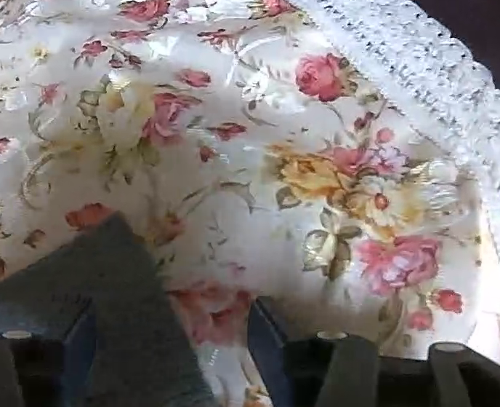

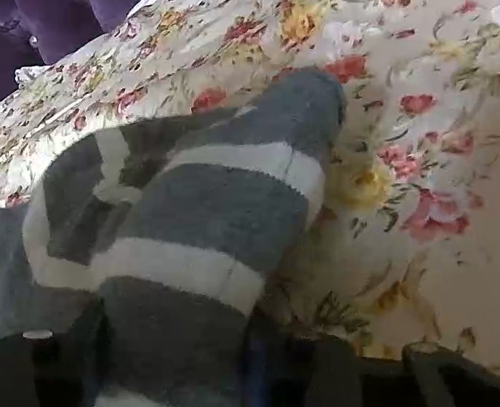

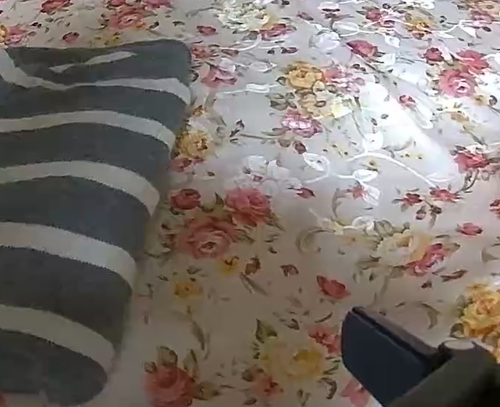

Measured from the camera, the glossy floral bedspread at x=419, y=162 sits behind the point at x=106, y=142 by 0.065 metres.
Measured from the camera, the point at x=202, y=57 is 0.354 metres away.
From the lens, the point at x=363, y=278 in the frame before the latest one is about 0.168 metres away.
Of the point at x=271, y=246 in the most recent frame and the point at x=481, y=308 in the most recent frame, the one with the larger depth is the point at x=271, y=246 in the most recent frame.
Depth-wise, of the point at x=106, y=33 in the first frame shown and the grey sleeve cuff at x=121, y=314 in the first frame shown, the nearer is the grey sleeve cuff at x=121, y=314 in the first frame shown.
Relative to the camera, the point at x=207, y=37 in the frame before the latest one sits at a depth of 0.375 metres.
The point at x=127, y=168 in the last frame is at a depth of 0.241 metres.
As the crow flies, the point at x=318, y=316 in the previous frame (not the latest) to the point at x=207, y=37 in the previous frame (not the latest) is 0.264 metres.
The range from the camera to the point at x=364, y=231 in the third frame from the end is 0.165 metres.
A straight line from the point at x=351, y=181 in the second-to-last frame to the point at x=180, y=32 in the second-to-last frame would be 0.268 metres long.
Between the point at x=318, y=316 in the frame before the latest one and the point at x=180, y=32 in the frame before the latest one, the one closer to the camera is the point at x=318, y=316 in the frame before the latest one.
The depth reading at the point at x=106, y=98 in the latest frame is 0.274 metres.
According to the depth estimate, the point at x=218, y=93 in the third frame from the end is 0.208 metres from the camera.
